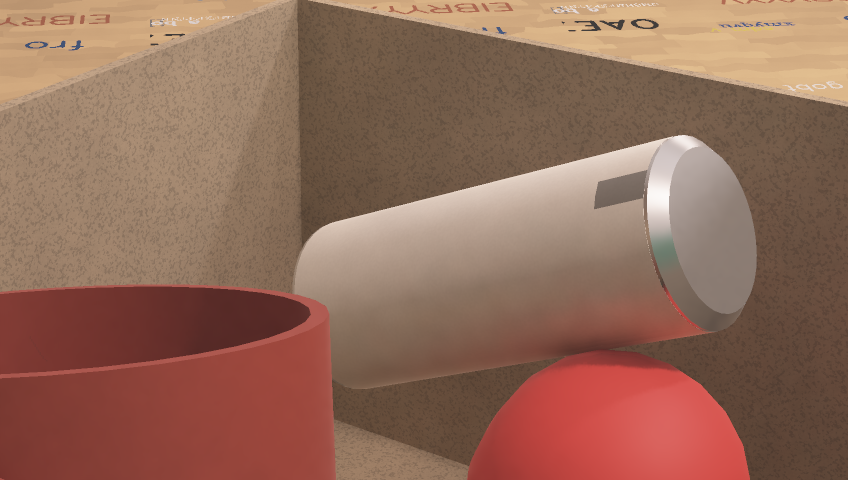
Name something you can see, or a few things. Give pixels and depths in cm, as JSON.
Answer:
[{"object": "can", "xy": [536, 266], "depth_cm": 43.1}]

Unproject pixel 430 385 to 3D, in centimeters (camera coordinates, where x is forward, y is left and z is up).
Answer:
(60.0, -0.2, -5.4)

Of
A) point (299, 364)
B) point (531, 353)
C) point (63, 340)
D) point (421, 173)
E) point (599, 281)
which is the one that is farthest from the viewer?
point (421, 173)

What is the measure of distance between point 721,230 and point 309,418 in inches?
8.13

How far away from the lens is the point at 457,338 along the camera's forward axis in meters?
0.456

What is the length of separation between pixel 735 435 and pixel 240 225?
213 millimetres

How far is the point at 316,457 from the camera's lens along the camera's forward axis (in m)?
0.253

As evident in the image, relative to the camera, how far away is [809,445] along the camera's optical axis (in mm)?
521

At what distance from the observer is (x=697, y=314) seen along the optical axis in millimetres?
417

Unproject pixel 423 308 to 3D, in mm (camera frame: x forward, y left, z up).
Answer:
(457, 0, -19)

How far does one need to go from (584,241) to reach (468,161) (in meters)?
0.139

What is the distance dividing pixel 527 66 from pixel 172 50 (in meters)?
0.115

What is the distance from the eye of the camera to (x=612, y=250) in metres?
0.416

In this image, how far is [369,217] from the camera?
0.487 m

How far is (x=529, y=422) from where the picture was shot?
420mm

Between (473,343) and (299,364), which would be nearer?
(299,364)

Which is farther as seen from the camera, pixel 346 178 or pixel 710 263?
pixel 346 178

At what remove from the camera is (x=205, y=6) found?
3.807ft
